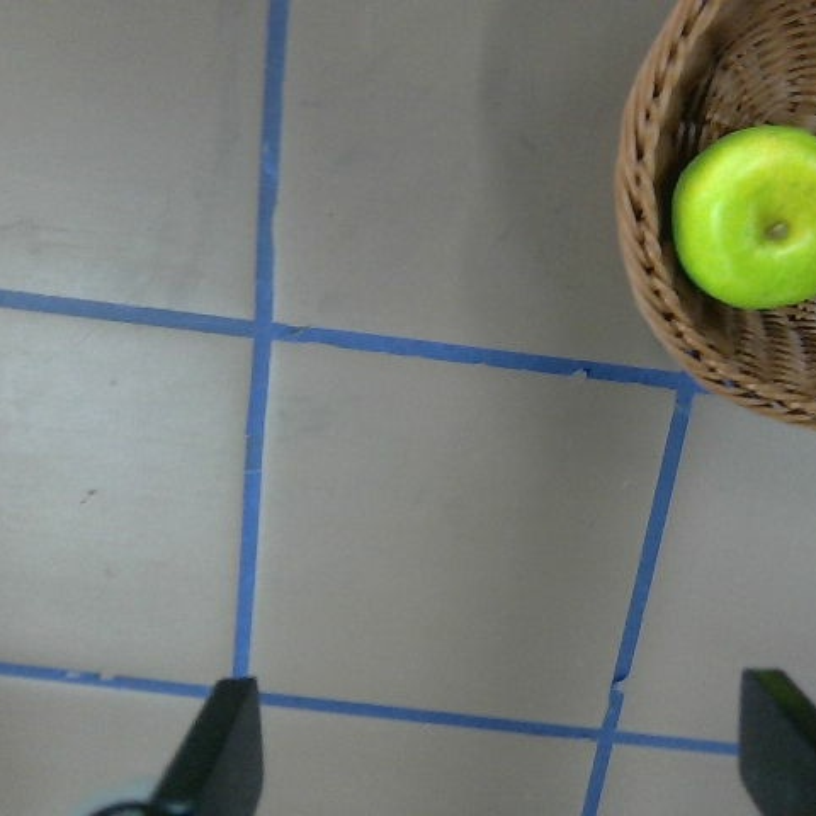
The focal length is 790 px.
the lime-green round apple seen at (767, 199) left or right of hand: Right
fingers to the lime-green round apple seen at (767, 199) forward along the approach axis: 19.8 cm
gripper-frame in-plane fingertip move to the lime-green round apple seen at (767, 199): Right 13.1 cm, up 12.7 cm
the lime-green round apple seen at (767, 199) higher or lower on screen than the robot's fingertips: Higher
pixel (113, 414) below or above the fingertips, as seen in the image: Above
